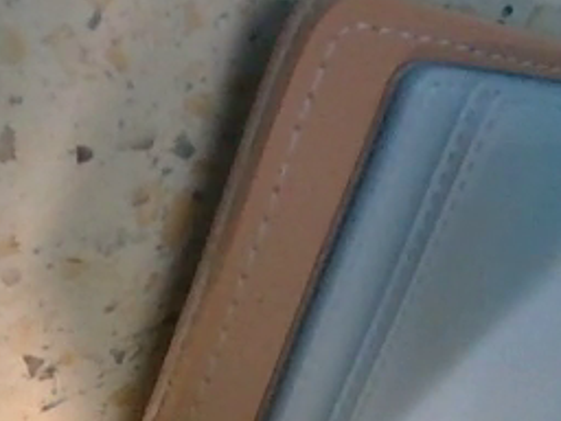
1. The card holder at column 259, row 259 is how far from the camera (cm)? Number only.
8.0
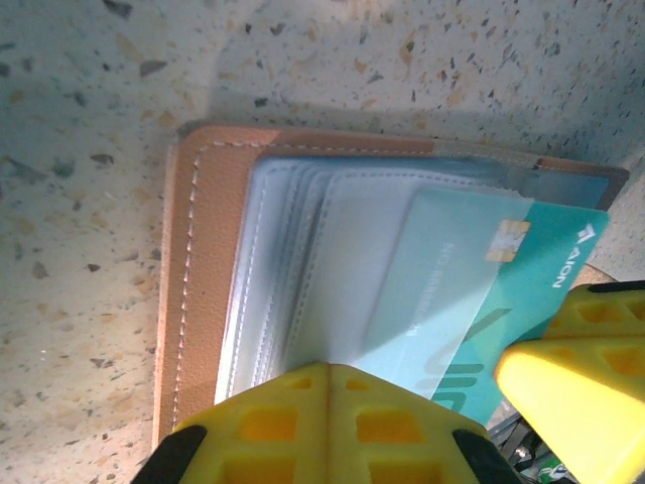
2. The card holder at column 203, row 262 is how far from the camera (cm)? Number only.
6.6
